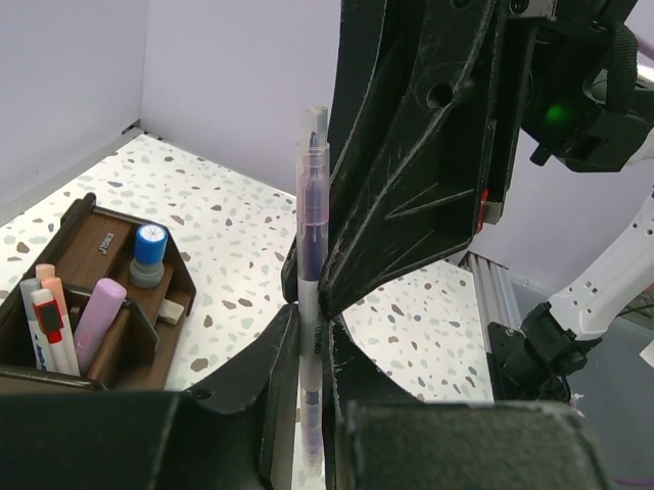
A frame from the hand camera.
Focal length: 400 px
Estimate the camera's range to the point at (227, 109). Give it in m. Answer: The point at (227, 109) sits about 0.757 meters away.
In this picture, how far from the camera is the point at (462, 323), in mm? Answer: 686 millimeters or so.
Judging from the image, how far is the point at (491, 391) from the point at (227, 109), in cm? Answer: It's about 67.0 centimeters.
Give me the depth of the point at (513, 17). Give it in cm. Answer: I'd say 14.1 centimeters.
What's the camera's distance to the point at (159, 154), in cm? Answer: 72.4 centimeters from the camera.
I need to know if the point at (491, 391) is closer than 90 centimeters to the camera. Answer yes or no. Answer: yes
